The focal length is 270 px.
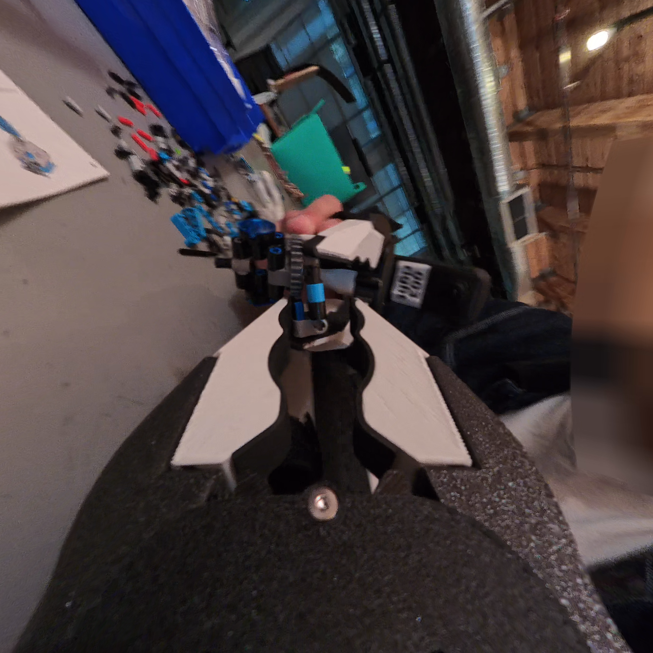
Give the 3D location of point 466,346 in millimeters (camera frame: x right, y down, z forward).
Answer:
(212, 31, 414)

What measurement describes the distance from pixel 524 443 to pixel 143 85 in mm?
662

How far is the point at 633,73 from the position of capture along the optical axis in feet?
7.416

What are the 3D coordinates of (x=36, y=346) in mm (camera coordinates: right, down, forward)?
(-126, 9, 119)

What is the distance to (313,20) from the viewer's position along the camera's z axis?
4.742 metres

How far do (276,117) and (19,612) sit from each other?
538.2 cm

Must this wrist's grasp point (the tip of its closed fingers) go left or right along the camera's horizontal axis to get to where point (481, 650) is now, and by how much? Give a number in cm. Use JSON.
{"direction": "right", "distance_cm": 2.1}

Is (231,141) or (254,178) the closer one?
(231,141)

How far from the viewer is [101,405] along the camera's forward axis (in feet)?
0.428

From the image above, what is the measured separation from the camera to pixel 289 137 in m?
1.213

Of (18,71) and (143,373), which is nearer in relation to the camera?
(143,373)

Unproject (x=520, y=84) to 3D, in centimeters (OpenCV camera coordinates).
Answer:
(227.8, -284.1, 321.7)

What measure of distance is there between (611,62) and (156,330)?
13.236ft

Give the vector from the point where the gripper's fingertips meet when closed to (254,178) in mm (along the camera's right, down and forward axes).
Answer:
(-164, -322, 468)

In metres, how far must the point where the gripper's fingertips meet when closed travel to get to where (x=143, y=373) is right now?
0.114

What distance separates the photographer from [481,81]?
9.088 ft

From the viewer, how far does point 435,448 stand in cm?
6.5

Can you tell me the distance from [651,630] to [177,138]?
67.0cm

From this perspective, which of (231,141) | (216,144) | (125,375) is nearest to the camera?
(125,375)

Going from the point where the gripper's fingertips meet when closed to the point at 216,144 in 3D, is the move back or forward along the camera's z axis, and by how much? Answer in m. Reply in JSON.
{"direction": "forward", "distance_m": 0.229}

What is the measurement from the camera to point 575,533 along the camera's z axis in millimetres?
277

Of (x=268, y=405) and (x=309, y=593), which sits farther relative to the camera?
(x=268, y=405)

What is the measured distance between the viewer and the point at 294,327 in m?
0.129

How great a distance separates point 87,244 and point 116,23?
343 millimetres

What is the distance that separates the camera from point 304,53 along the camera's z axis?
4.926 meters

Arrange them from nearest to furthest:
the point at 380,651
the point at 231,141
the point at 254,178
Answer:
the point at 380,651 < the point at 231,141 < the point at 254,178

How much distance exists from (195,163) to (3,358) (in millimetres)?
354
